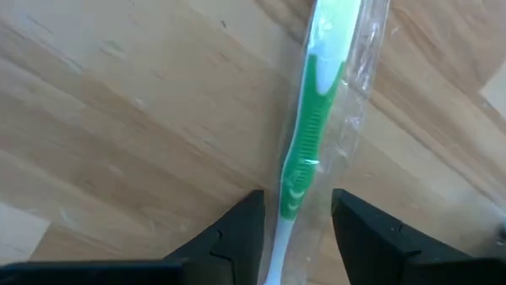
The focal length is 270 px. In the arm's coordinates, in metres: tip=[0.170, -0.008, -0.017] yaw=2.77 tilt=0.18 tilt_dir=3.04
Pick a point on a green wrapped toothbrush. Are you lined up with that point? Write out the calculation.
Green wrapped toothbrush: at (306, 145)
Going straight down, the gripper lands at: (302, 198)
Offset right in the image ≈ -0.003 m
Offset up in the image ≈ 0.026 m
Image right, in the arm's axes = (cos(yaw), sin(yaw)) = (cos(2.77), sin(2.77)) = (-0.932, 0.363)
Image up, in the arm's axes = (-sin(yaw), cos(yaw)) = (-0.363, -0.932)
Move = offset right × image right + offset up × image up = -0.003 × (-0.932, 0.363) + 0.026 × (-0.363, -0.932) = (-0.007, -0.025) m
New position = tip + move = (0.170, -0.008) + (-0.007, -0.025) = (0.163, -0.033) m
Length of the move = √((-0.007)² + (-0.025)²) = 0.026 m
Lined up (within 0.02 m)? 0.026 ≥ 0.02, so no
